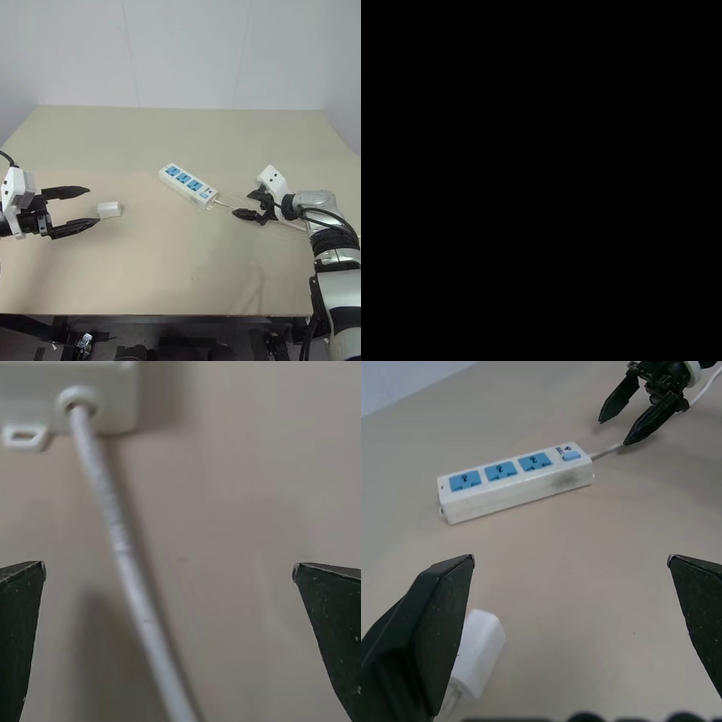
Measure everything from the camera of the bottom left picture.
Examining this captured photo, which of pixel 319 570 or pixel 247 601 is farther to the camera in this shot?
pixel 247 601

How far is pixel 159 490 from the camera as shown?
153mm

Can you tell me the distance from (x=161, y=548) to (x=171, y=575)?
0.010 meters

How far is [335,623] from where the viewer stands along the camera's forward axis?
8.9cm

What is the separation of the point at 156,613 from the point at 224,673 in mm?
28

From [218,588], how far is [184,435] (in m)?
0.064

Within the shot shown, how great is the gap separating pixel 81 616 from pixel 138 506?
0.044m

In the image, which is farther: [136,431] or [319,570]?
[136,431]

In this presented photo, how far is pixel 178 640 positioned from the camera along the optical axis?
0.435 feet

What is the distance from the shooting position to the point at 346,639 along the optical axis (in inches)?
3.36

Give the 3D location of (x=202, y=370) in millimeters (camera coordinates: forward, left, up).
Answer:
(182, -10, 76)

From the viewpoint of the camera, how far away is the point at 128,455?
15.8cm

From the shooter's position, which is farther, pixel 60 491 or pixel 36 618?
pixel 60 491

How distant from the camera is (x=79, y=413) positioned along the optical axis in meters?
0.144

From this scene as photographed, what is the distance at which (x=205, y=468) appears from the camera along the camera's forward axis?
0.527ft

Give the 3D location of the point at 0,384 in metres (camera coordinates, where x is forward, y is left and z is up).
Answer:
(0.133, 0.061, 0.054)

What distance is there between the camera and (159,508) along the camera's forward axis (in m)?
0.151

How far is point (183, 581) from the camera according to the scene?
14.2cm

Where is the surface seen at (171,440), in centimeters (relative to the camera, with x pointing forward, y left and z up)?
(16.4, 0.3, 4.0)

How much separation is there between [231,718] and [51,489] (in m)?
0.100

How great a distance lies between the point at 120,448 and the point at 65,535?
0.136 feet
